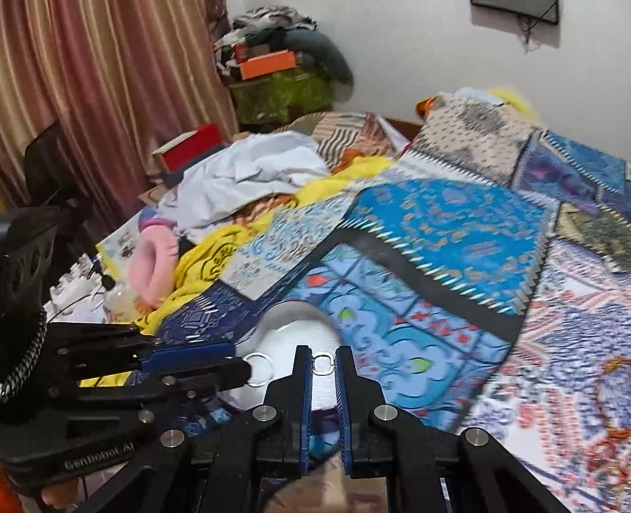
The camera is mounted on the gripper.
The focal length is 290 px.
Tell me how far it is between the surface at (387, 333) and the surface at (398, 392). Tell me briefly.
The distance of the surface at (387, 333) from the surface at (398, 392) is about 51 mm.

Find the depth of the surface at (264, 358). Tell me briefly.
From the viewpoint of this photo, the surface at (264, 358) is 203 mm away.

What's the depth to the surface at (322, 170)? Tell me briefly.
The surface at (322, 170) is at a depth of 770 mm.

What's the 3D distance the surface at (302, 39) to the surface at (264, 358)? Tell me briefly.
The surface at (264, 358) lies at a distance from the surface at (302, 39) of about 1590 mm.

